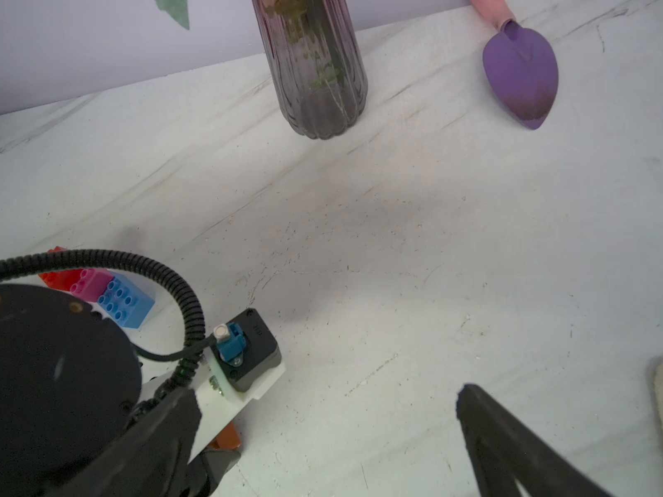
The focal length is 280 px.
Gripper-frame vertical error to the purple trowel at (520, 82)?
Up: 97 mm

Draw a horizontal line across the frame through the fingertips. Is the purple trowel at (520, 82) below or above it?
Above

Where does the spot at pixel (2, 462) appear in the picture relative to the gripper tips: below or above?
Below

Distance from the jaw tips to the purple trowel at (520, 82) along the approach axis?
253 mm

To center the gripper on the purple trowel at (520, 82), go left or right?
Right

